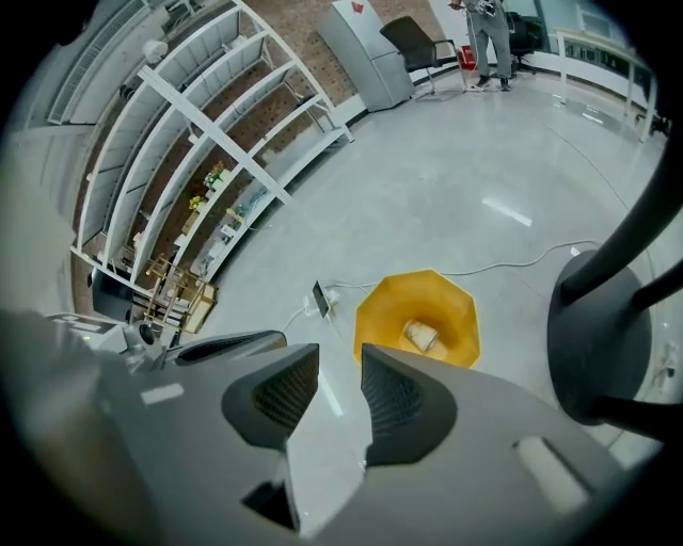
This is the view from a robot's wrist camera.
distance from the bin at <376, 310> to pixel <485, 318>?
Looks like 36.2 centimetres.
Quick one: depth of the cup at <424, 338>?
I'd estimate 38.8 centimetres.
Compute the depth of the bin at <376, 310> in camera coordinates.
34.9 centimetres.
